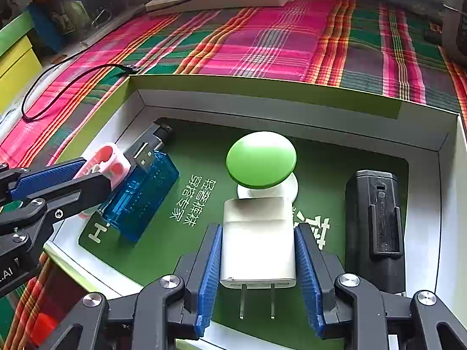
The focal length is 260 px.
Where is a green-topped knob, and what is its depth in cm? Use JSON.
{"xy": [261, 159], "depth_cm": 12.4}
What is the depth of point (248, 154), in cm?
12.7
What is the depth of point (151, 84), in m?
0.193
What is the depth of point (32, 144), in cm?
22.8
